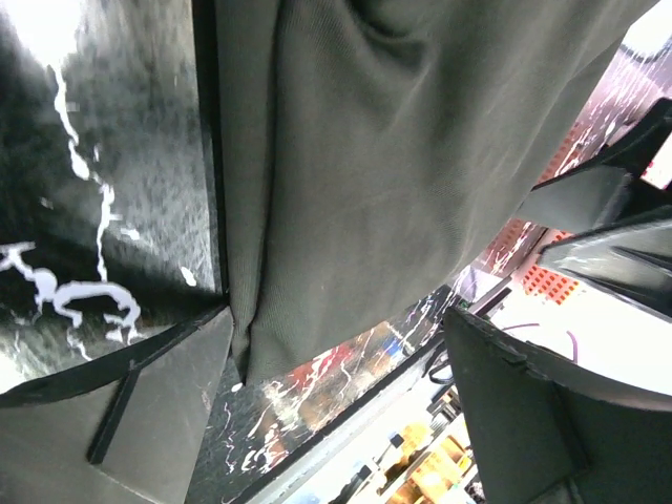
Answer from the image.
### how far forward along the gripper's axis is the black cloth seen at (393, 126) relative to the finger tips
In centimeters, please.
2.8

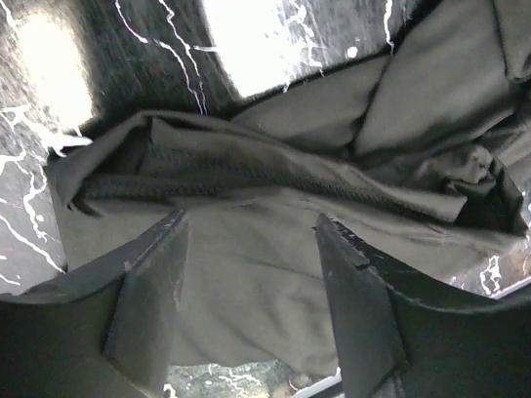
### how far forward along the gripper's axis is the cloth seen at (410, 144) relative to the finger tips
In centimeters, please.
5.1

